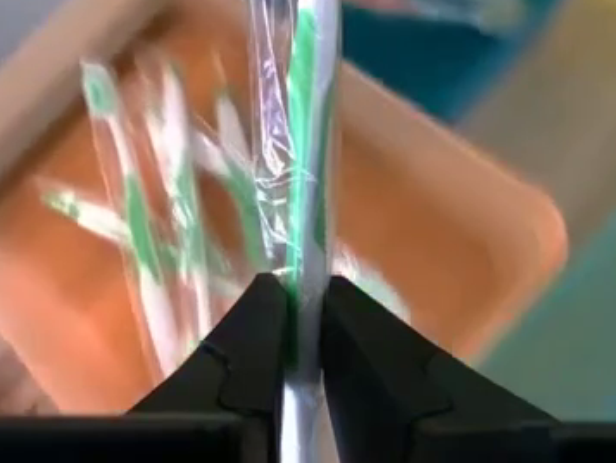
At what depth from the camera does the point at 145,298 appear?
0.277 metres

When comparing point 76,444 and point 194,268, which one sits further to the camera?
point 194,268

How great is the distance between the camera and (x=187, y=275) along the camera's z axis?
26.2cm

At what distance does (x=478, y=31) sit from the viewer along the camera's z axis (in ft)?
1.001

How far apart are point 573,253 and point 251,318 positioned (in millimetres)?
228

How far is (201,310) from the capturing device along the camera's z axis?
25.4 cm

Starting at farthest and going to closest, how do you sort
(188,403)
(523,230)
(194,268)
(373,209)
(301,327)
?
(373,209)
(194,268)
(523,230)
(301,327)
(188,403)

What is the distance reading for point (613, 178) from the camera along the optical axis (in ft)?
0.916

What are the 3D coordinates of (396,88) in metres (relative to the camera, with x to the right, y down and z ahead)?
(0.047, -0.077, 0.305)

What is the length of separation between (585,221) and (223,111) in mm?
190

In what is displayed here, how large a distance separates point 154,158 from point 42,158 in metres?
0.075

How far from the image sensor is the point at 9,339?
0.228 metres

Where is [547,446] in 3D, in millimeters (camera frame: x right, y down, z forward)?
(15, 14, 38)

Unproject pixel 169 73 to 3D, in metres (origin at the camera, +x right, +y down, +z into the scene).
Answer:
(-0.081, -0.092, 0.316)

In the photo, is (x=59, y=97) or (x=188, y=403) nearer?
(x=188, y=403)

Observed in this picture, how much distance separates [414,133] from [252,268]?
0.098m

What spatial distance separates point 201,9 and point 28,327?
0.632ft

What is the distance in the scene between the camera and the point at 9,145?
11.68 inches

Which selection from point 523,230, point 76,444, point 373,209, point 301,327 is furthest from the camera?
point 373,209

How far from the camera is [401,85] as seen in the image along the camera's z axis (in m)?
0.304

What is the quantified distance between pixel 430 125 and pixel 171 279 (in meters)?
0.138

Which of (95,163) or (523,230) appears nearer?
(523,230)

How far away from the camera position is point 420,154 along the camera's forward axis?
25.6 cm
